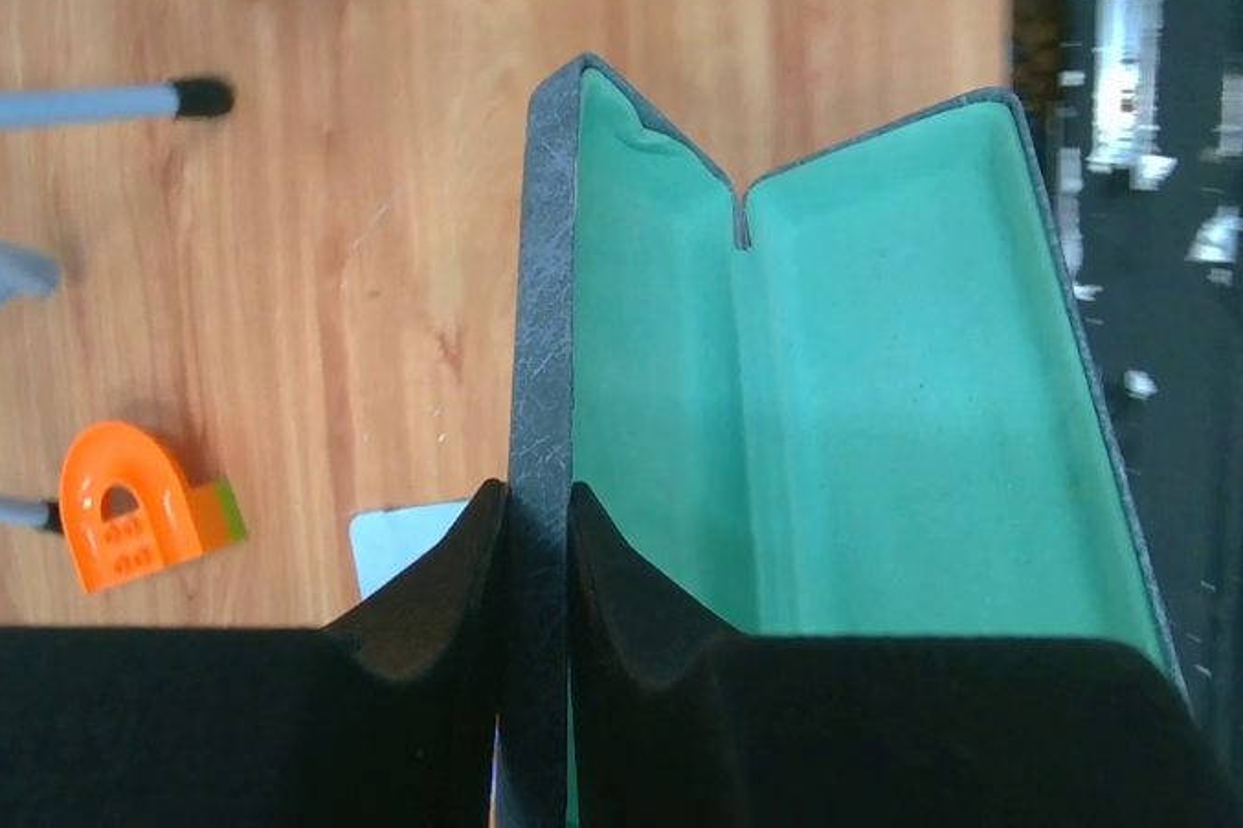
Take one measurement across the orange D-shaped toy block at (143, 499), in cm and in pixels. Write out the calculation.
Physical span ~ 7.4 cm
Endpoints: (118, 422), (165, 565)
Span in the image = sqrt((165 - 118)**2 + (565 - 422)**2) = 151 px
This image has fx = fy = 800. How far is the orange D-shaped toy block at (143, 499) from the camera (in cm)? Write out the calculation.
Distance from the camera = focal length * physical span / span in the image = 800 * 7.4 / 151 = 39.2 cm
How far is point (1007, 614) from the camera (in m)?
0.16
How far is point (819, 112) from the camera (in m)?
0.26
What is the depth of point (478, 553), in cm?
10.2
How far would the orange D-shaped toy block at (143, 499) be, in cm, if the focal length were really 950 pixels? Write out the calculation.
Distance from the camera = focal length * physical span / span in the image = 950 * 7.4 / 151 = 46.6 cm
